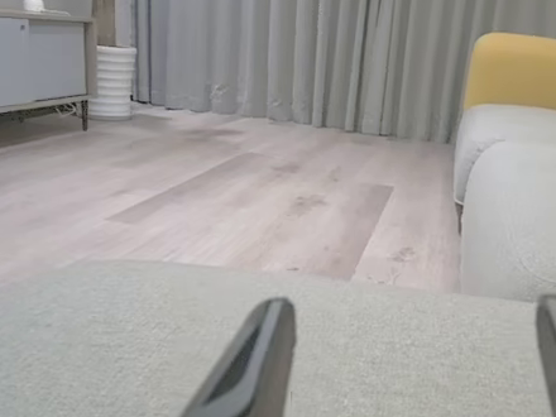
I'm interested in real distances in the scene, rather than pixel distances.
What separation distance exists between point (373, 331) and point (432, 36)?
11.467ft

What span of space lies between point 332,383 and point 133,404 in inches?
4.08

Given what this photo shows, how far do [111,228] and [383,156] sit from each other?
168.2 centimetres

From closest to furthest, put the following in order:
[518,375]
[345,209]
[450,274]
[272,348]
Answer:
1. [272,348]
2. [518,375]
3. [450,274]
4. [345,209]

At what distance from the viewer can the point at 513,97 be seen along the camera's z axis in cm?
273.9

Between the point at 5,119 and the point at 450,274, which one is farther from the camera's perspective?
the point at 5,119

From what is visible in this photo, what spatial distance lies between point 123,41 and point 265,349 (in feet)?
13.801

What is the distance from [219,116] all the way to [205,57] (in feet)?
1.270

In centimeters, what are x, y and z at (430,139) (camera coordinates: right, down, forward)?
(93.0, -42.9, 374.5)

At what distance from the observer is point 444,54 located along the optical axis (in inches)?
142.65

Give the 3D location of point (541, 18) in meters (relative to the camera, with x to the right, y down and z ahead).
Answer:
(1.504, -1.109, 3.429)

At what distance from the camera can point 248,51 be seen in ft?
12.889

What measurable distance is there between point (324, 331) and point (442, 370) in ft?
0.287

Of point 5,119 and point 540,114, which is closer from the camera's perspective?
point 540,114

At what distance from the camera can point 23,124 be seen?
10.283 ft

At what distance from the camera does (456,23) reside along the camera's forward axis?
140.27 inches

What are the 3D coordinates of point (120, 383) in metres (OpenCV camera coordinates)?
(-0.083, 0.095, 0.350)

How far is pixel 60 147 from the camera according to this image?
8.938 feet

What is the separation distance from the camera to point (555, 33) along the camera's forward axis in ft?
11.235

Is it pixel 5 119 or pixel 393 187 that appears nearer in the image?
pixel 393 187

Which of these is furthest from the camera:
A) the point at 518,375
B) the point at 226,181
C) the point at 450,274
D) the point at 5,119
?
the point at 5,119

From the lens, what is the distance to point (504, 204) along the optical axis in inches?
38.89

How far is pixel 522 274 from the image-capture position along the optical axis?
692 mm
